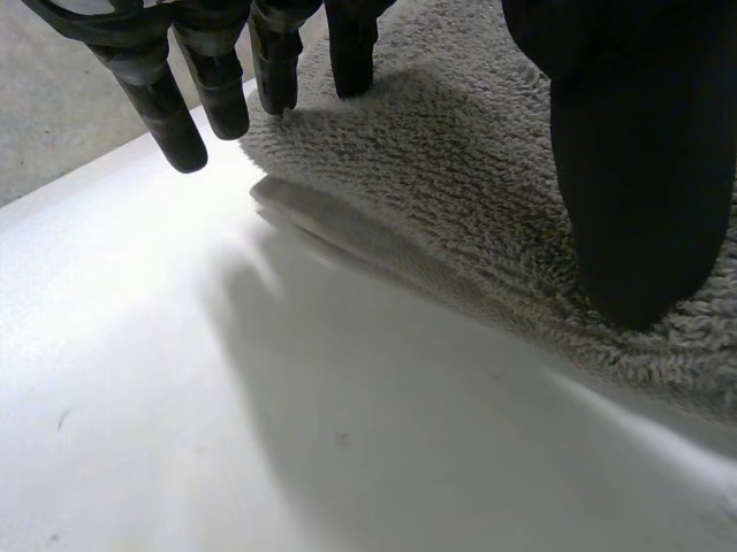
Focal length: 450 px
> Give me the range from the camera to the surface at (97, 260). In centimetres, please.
Looks like 41.1 centimetres.
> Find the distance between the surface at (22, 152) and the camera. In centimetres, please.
Close to 53.2 centimetres.
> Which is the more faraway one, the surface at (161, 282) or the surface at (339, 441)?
It's the surface at (161, 282).
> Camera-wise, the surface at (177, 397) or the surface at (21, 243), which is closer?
The surface at (177, 397) is closer.
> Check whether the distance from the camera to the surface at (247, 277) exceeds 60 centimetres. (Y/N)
N
